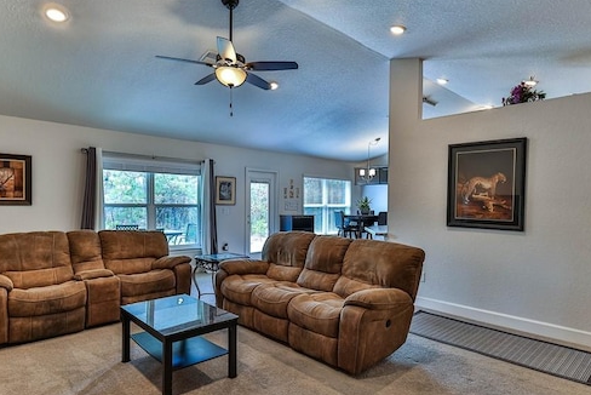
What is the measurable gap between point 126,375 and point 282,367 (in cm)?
116

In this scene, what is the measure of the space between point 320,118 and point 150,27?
325cm

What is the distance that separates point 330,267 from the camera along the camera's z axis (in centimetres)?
376

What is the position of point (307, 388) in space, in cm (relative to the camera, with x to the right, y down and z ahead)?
(8, 133, 254)

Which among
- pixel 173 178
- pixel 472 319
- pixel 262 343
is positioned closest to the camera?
pixel 262 343

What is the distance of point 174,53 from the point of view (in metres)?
4.11

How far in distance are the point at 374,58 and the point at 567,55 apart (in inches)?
79.8

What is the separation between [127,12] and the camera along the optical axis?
3.48 m

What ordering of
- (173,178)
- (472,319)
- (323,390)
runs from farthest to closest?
(173,178), (472,319), (323,390)

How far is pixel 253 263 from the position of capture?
14.1ft

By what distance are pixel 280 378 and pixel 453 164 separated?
9.83 ft

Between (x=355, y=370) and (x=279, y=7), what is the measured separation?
3.23m

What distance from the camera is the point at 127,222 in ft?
19.9

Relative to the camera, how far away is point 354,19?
3.60m

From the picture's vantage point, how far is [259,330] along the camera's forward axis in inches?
139

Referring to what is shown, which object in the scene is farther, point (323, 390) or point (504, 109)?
point (504, 109)

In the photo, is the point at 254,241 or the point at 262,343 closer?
the point at 262,343

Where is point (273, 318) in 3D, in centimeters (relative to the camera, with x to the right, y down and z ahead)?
(-20, 110, 337)

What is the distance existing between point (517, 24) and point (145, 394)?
13.6 feet

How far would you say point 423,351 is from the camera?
10.4 ft

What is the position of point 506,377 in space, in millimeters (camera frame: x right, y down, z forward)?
(1597, 1358, 2665)

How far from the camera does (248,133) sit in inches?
263

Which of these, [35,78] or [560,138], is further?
[35,78]
